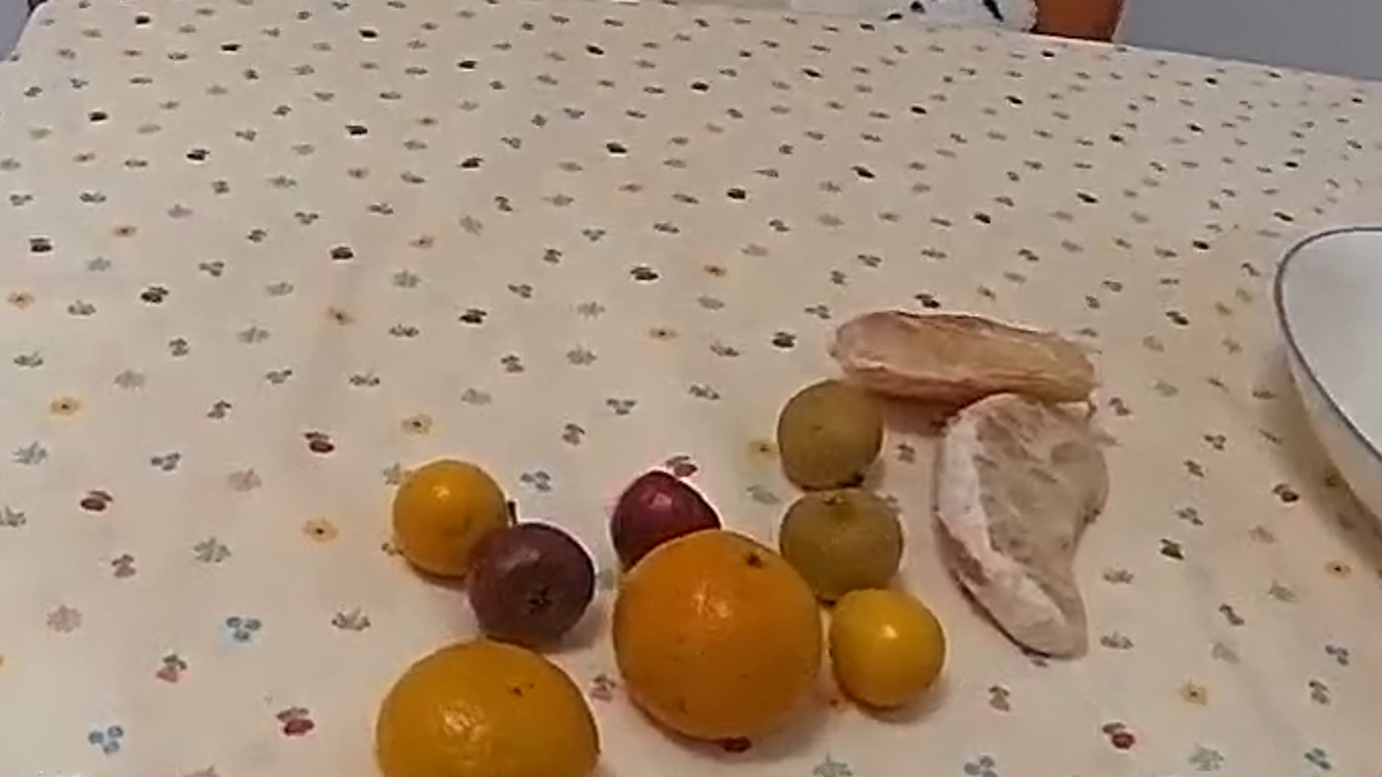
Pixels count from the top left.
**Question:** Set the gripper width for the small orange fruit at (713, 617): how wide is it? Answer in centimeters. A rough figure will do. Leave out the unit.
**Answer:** 4

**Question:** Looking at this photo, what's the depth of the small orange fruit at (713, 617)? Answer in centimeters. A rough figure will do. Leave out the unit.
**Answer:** 29

